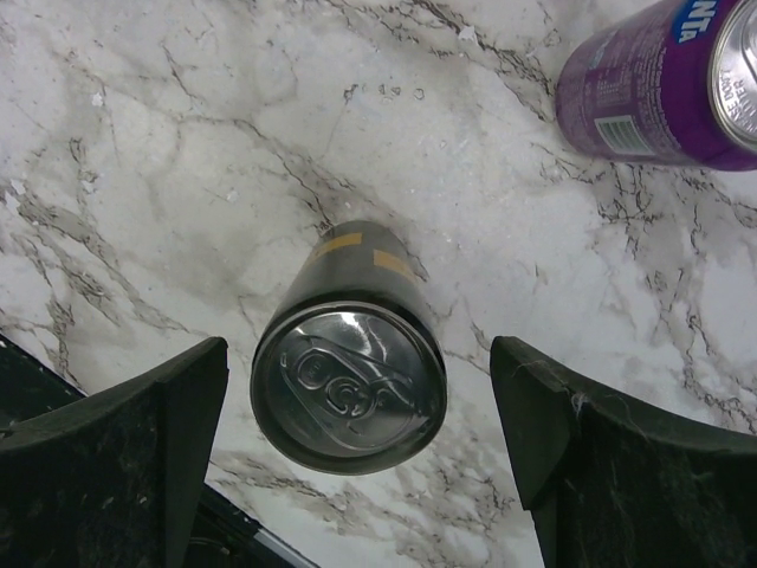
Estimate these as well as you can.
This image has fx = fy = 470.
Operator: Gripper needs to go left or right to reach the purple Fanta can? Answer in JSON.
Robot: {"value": "right"}
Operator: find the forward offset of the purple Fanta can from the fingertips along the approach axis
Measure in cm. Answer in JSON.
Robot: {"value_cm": 6.4}
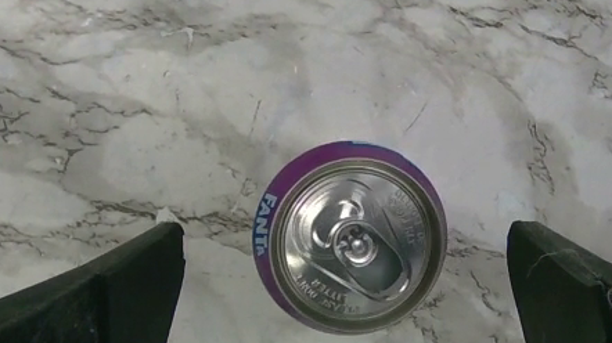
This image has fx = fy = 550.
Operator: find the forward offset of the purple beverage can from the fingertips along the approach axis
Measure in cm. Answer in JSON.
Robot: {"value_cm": 0.9}
